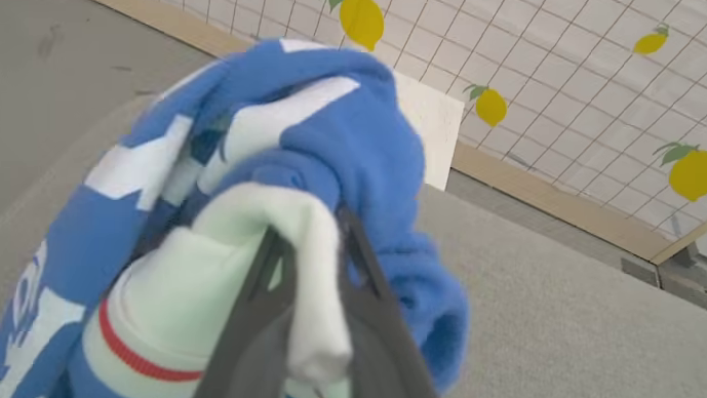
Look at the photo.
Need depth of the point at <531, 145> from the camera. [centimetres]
The point at <531, 145> sits about 89.4 centimetres away.

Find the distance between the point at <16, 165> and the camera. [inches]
Roughly 26.7 inches.

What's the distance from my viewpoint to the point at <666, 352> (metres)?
That's 0.364 metres.

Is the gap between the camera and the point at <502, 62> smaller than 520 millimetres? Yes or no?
no

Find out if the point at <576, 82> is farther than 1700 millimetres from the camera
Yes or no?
no

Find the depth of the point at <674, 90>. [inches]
I'd say 30.2 inches.

